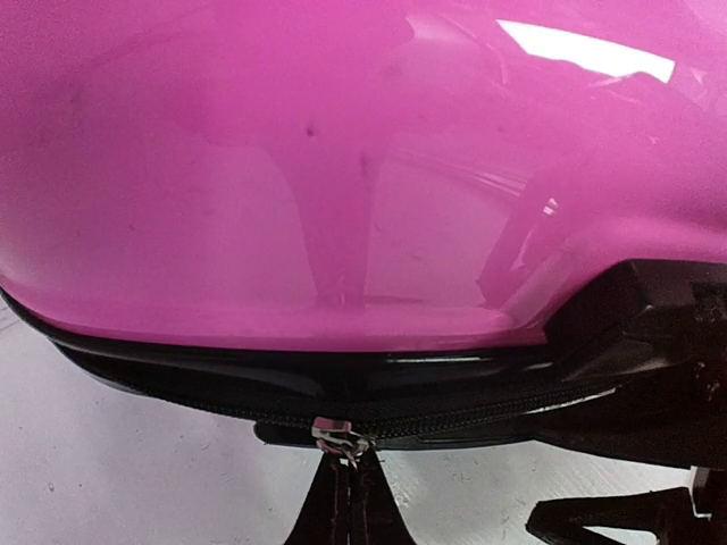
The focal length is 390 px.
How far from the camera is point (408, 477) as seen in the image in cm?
19.3

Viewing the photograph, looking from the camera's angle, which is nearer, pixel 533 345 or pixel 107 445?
pixel 533 345

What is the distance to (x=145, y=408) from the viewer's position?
188 mm

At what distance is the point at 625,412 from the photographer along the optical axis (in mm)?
91

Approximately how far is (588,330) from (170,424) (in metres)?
0.204

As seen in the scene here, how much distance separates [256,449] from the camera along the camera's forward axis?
189 millimetres

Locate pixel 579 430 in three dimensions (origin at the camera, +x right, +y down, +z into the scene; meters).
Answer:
(0.070, 0.051, 0.099)

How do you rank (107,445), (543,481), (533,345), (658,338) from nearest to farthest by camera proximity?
(658,338) → (533,345) → (107,445) → (543,481)

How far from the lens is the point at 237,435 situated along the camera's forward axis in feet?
0.626

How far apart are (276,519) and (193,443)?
0.060m

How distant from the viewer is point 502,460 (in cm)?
20.3

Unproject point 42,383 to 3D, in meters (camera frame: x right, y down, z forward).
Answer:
(-0.192, 0.072, 0.178)

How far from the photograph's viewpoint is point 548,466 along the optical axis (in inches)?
8.02

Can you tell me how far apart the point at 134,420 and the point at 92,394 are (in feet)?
0.106

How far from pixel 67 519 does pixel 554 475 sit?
0.295 meters

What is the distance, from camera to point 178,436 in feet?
0.603

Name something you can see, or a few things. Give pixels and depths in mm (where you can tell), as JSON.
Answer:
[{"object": "black zipper band", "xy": [454, 414]}, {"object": "metal zipper slider", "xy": [336, 436], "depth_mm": 84}, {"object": "glossy shell", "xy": [341, 170]}]
